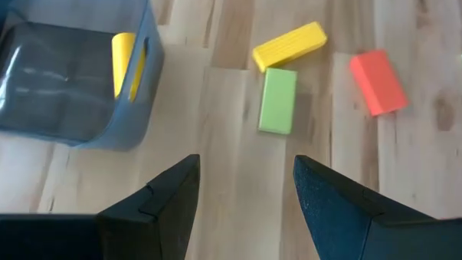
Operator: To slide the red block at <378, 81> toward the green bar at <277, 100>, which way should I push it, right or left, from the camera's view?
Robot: Left
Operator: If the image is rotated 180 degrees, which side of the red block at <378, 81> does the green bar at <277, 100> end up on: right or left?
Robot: Right
